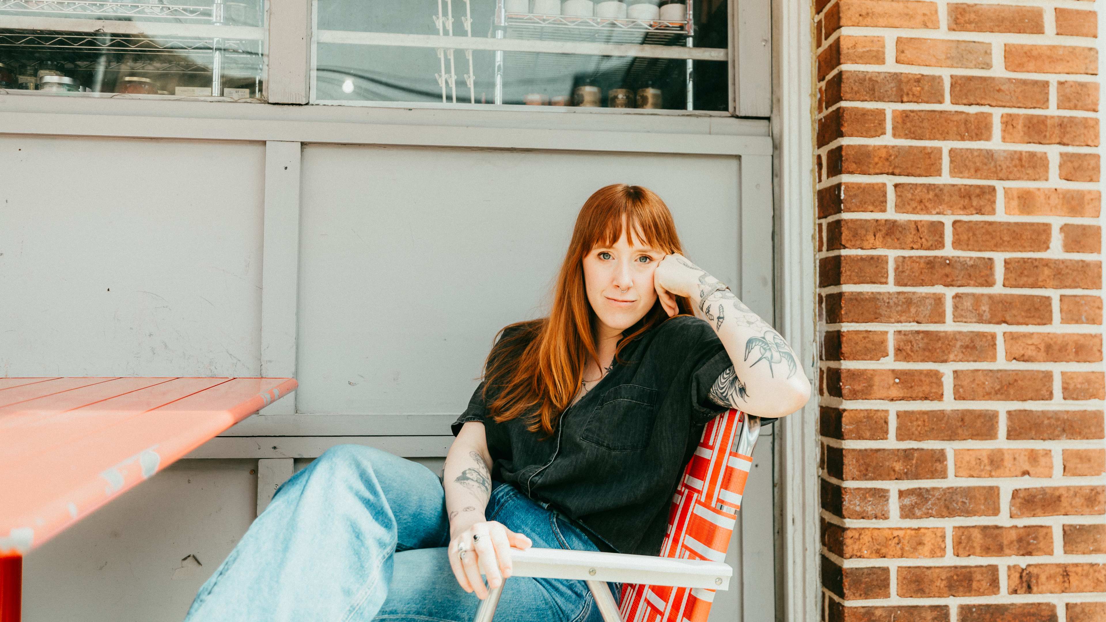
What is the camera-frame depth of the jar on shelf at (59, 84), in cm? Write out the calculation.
Opposite edges: (38, 84), (79, 85)
True size across the view ~ 11.7 cm
Size in the image = sqrt((79 - 38)**2 + (85 - 84)**2) = 41 px
Focal length ~ 700 px
Distance = focal length * true size / size in the image = 700 * 11.7 / 41 = 199.8 cm
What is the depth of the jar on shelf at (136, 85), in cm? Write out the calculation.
Opposite edges: (116, 85), (157, 86)
True size across the view ~ 11.4 cm
Size in the image = sqrt((157 - 116)**2 + (86 - 85)**2) = 41 px
Distance = focal length * true size / size in the image = 700 * 11.4 / 41 = 194.6 cm
